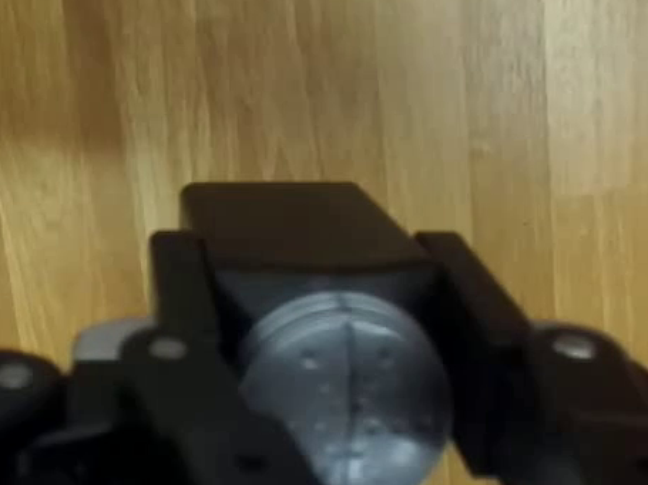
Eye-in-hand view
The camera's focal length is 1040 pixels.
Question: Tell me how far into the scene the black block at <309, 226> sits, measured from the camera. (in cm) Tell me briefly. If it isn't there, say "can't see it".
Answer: The black block at <309, 226> sits 17.5 cm from the camera.

